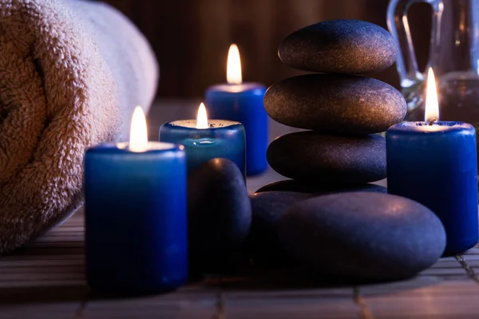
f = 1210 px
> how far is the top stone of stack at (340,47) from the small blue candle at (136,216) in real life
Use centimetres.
Estimated: 14.8cm.
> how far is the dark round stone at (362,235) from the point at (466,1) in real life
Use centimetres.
Estimated: 29.9cm.
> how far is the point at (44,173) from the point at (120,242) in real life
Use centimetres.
Estimated: 8.0cm.
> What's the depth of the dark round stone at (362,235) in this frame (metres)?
Looks like 0.496m.
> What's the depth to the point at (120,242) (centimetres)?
I'd estimate 49.1cm.
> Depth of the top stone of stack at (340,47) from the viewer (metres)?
I'd say 0.579m.
